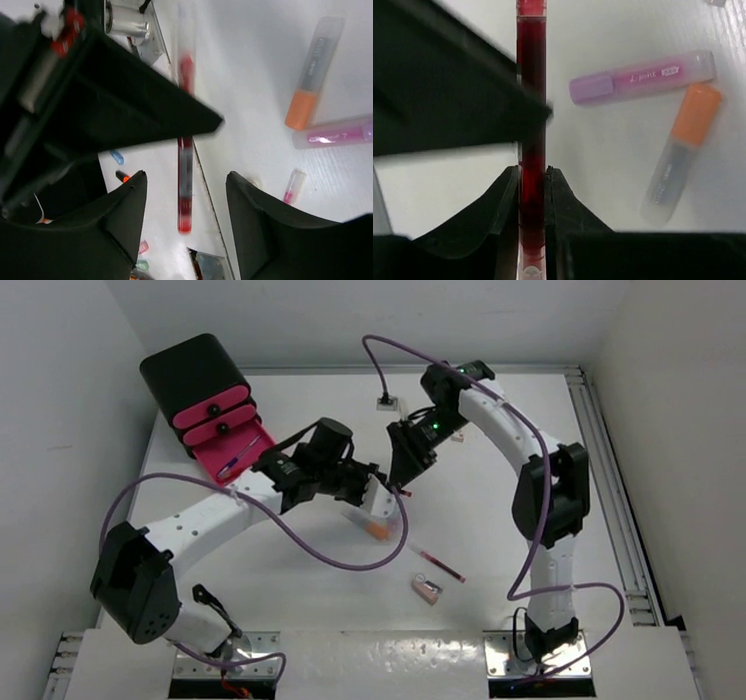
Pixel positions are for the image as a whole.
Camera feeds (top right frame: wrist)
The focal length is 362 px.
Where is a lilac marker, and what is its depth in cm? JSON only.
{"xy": [641, 78], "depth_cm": 27.9}
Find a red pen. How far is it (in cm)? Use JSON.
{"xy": [531, 49], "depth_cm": 11.2}
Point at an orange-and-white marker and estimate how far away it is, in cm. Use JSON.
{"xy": [683, 150], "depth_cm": 26.9}
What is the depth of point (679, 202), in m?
0.289
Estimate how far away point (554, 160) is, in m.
0.354
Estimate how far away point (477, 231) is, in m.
0.083
